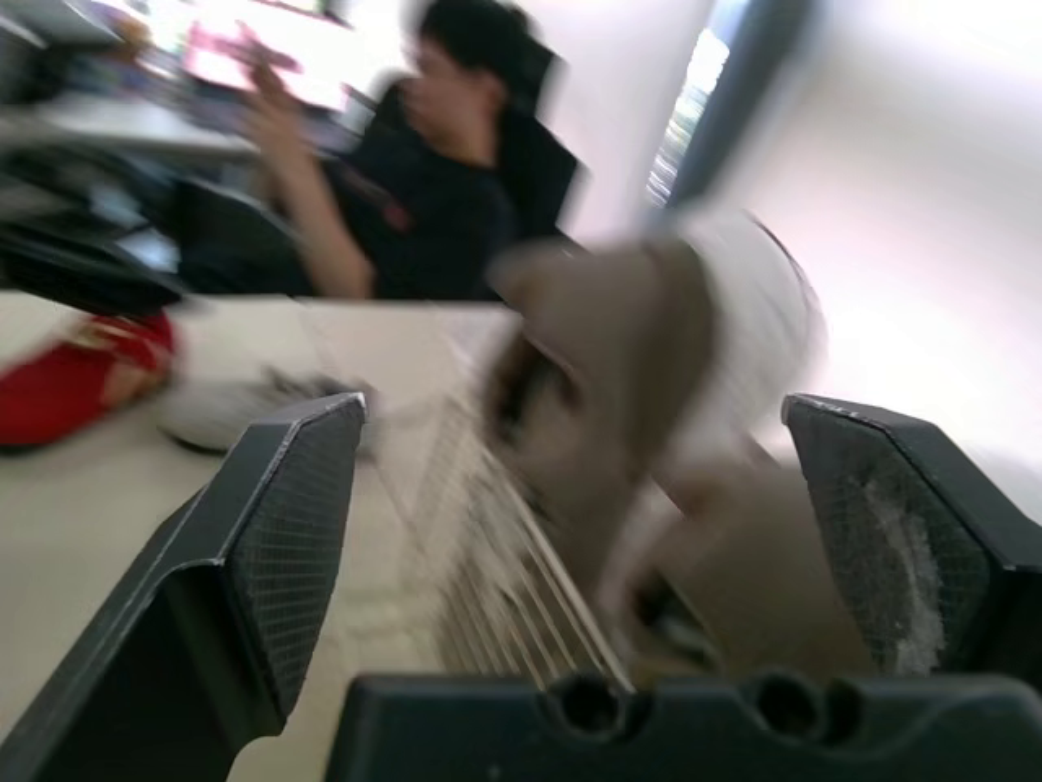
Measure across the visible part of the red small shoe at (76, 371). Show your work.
True span ≈ 6.2 cm
Edge pixels: (62, 342), (100, 417)
Apparent span = √((100 - 62)² + (417 - 342)²) = 84 px
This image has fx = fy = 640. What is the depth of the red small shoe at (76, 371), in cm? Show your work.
Distance = focal length × true span / apparent span = 640 × 6.2 / 84 = 47.2 cm
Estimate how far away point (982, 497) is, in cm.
6.7
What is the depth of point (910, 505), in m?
0.072
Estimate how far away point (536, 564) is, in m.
0.276
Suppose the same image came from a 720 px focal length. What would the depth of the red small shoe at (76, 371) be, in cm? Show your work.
Distance = focal length × true span / apparent span = 720 × 6.2 / 84 = 53.1 cm
